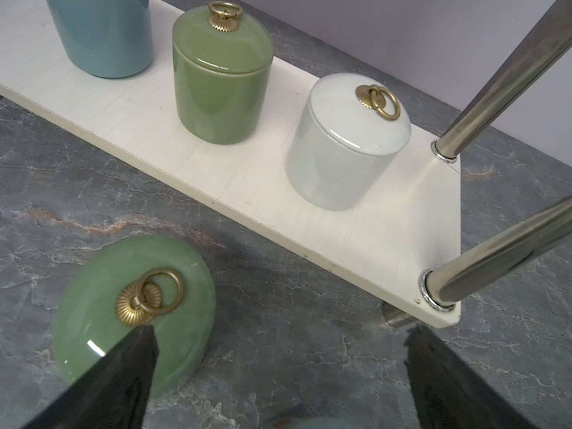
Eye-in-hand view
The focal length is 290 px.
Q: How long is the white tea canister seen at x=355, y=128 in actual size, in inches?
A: Tip to tip, the white tea canister seen at x=355, y=128 measures about 3.9 inches.
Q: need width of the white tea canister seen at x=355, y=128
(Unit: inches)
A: The physical width of the white tea canister seen at x=355, y=128 comes out to 2.7 inches.
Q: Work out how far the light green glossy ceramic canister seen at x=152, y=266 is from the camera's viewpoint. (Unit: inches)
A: The light green glossy ceramic canister seen at x=152, y=266 has a depth from the camera of 6.5 inches.
